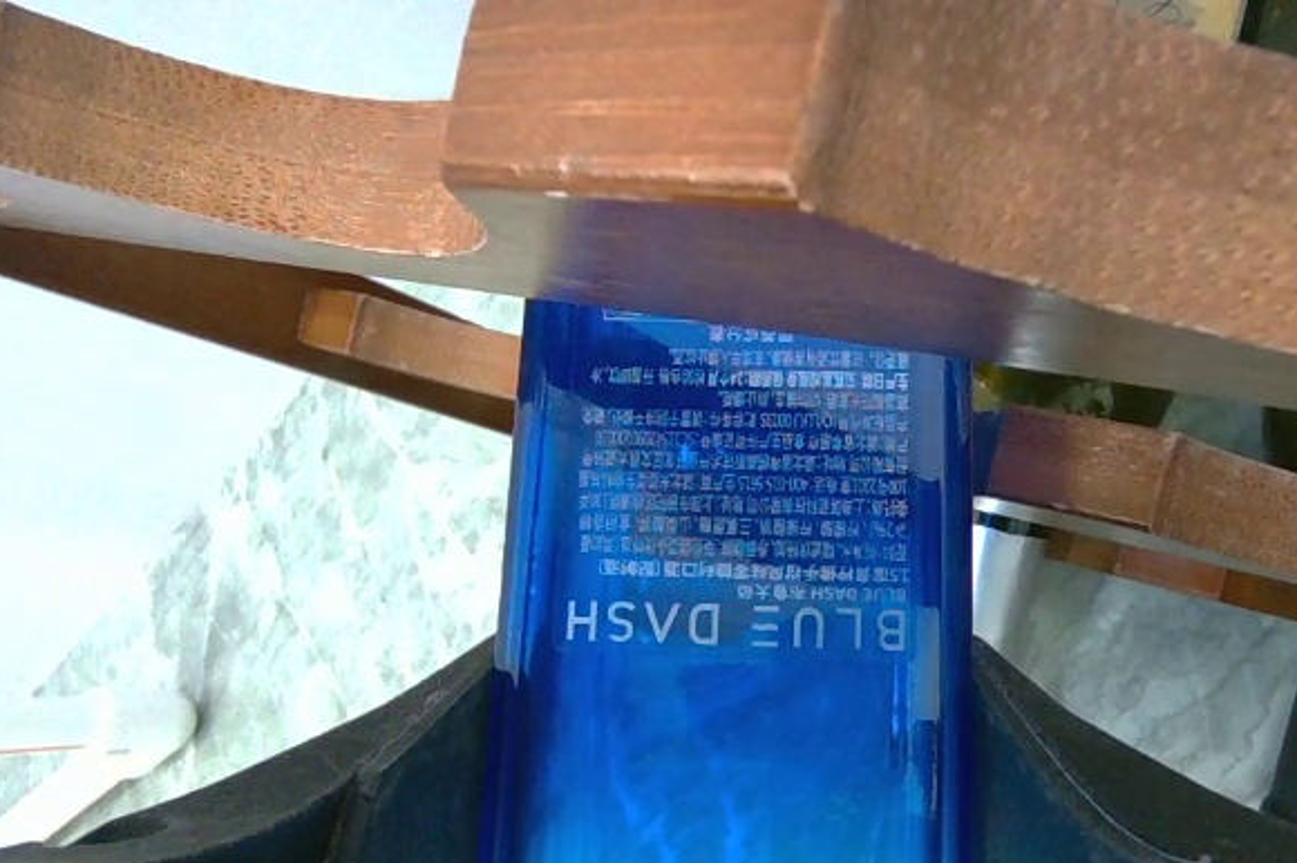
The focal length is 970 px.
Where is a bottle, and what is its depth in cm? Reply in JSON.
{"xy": [721, 855], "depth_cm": 11.2}
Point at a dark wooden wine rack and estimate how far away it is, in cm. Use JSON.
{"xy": [1025, 184], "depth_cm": 5.1}
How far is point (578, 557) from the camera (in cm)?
12.1
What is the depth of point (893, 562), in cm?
11.9
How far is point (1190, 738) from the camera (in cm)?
27.1
